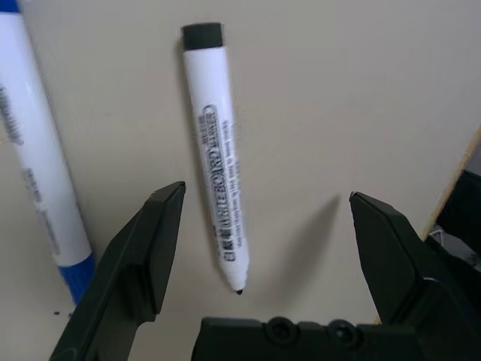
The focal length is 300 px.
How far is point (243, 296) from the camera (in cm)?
18.1
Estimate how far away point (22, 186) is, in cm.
13.6
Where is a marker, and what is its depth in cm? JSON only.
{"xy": [204, 50], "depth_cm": 11.4}
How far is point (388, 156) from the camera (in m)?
0.156
